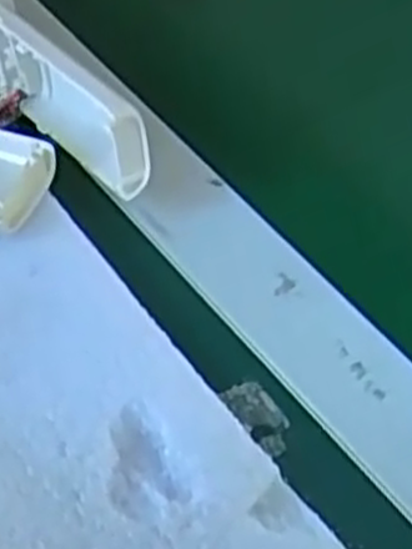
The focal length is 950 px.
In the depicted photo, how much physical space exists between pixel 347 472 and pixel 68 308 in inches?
4.37

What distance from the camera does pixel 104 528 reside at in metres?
0.288

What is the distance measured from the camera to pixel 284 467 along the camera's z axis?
1.016 ft

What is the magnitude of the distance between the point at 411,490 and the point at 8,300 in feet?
0.501

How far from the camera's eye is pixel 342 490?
0.305m

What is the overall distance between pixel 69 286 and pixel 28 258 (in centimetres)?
2.0

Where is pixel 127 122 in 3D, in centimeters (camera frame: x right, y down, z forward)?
(-2.8, -5.3, 33.9)

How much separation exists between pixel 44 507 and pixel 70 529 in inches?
0.46

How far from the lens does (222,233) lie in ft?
1.217

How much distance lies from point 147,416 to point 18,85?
16.1cm

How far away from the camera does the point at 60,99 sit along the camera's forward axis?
0.398m

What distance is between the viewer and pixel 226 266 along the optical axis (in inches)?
14.20

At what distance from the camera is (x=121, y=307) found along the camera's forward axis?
1.086 feet

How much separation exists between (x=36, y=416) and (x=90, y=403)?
0.71 inches

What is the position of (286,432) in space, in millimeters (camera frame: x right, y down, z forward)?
(27, 53, 319)

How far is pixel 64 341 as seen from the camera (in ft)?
1.072

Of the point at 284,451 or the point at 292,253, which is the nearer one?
the point at 284,451

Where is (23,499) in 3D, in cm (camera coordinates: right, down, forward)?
(-5.7, 7.1, 29.5)

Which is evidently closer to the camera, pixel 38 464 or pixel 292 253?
pixel 38 464

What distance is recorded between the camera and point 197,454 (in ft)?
0.992
